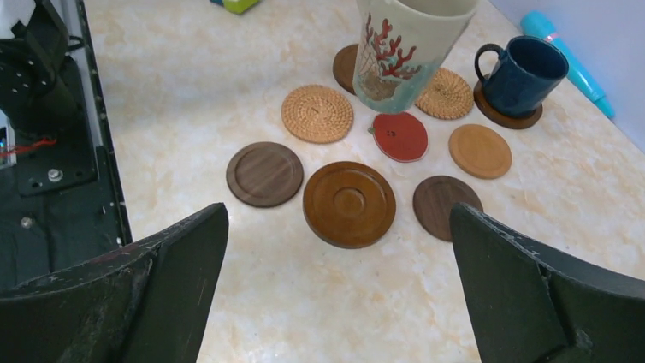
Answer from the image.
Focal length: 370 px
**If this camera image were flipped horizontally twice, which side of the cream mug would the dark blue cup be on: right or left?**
Right

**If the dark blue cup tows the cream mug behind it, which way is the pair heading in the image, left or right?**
Right

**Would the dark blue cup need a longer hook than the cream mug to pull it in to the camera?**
Yes

